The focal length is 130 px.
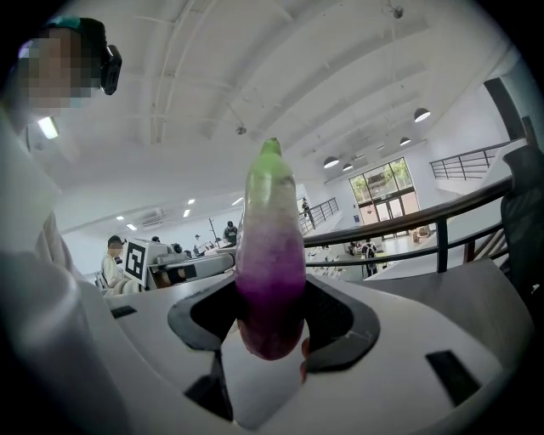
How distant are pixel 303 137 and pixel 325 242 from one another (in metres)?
4.803

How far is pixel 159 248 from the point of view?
18.8 cm

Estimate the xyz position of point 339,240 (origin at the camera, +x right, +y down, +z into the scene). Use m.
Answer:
(0.470, 0.218, 0.832)

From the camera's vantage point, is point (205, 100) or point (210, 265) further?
point (205, 100)

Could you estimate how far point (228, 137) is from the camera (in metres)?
3.306

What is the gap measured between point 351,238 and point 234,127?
145.73 inches

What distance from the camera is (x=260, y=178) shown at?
0.307ft

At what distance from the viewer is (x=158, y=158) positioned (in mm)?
2083

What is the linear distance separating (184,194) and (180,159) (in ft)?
2.879

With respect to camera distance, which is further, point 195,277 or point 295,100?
point 295,100

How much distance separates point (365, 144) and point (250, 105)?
637.4 centimetres

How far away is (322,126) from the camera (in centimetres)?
432.9

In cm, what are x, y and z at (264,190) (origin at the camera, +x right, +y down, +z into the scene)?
(-0.6, -1.4, 9.0)

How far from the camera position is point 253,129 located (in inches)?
140.77

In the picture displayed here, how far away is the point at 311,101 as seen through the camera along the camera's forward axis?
312.3 centimetres

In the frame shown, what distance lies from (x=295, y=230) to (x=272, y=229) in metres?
0.018

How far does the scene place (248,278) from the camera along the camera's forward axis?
8.5 cm

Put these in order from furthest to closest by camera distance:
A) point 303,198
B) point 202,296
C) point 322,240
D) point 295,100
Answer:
1. point 303,198
2. point 295,100
3. point 322,240
4. point 202,296

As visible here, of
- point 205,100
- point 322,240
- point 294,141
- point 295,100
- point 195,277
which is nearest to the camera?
point 195,277

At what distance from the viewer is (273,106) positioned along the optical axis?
9.722 ft

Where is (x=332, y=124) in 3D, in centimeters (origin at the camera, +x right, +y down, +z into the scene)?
(242.2, -347.8, 435.2)

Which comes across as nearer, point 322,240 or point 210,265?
point 210,265

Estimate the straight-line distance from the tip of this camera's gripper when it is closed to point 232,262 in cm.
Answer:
10.5

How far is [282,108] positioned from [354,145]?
4941 millimetres

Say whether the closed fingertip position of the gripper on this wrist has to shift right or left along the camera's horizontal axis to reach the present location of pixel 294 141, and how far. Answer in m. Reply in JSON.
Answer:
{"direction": "right", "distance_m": 0.870}

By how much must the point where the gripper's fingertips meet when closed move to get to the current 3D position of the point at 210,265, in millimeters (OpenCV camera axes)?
(-88, 32, 68)

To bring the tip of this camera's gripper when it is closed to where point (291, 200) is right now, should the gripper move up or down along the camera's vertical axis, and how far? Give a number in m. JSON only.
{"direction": "up", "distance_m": 0.060}
